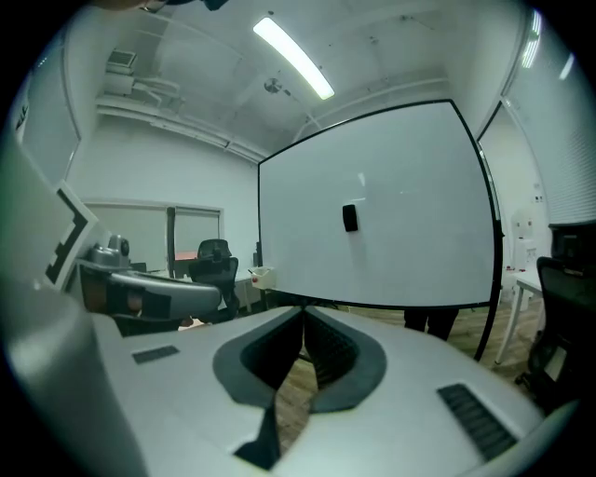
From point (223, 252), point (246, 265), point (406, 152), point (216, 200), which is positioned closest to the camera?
point (406, 152)

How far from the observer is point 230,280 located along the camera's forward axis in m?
1.35

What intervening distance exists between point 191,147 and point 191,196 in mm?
833

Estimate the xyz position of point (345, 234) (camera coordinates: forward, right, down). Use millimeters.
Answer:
(587, 196, -12)

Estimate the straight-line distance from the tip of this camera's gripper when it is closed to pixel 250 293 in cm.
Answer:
237.5

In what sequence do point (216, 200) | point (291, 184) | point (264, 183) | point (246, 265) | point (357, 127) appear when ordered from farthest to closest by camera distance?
1. point (246, 265)
2. point (216, 200)
3. point (264, 183)
4. point (291, 184)
5. point (357, 127)

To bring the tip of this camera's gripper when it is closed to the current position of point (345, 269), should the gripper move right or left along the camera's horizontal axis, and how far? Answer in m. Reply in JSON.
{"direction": "right", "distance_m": 0.205}

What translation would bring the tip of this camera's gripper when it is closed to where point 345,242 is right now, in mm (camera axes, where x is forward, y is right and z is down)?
(480, 203, -29)

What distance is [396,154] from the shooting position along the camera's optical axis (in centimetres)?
45.7

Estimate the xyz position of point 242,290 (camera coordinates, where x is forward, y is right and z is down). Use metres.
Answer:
(2.053, -0.909, 0.840)

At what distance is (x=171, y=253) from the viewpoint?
1568 mm

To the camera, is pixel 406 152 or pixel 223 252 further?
pixel 223 252

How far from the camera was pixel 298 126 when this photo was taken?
243.1 centimetres

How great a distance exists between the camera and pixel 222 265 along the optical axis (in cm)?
126.5

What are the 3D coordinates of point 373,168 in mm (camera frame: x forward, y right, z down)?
(513, 307, -287)

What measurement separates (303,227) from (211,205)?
2.00m

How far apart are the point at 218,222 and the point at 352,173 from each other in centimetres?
223.0

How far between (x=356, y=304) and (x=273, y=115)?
3071 mm

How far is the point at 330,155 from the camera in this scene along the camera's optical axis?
2.030 feet

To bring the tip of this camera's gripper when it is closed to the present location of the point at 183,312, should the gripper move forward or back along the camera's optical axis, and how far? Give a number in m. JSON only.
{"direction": "back", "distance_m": 0.024}

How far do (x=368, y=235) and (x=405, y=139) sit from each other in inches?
17.32

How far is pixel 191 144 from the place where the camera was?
1.69 m

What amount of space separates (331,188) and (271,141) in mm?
2868

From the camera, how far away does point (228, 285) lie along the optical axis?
4.382 feet

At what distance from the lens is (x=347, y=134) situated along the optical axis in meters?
0.56

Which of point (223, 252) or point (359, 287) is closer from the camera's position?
point (359, 287)

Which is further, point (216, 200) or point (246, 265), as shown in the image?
point (246, 265)
